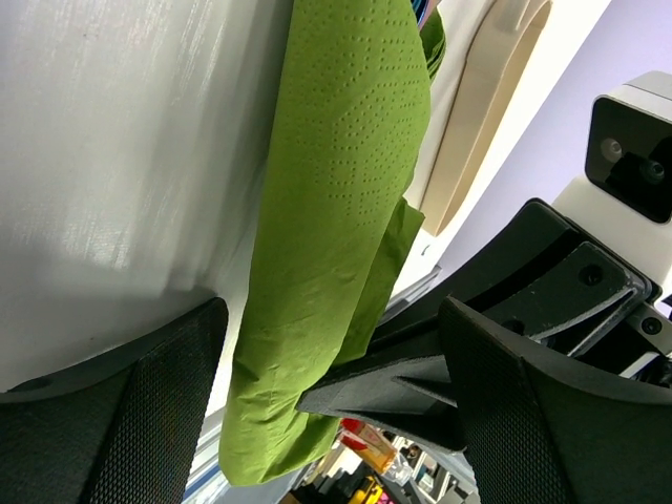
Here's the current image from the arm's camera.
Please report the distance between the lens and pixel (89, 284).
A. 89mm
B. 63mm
A
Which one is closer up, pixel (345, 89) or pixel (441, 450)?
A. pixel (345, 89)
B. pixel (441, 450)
A
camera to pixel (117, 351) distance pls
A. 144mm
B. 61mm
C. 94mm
C
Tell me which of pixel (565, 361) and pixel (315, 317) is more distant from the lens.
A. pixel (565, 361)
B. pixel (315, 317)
B
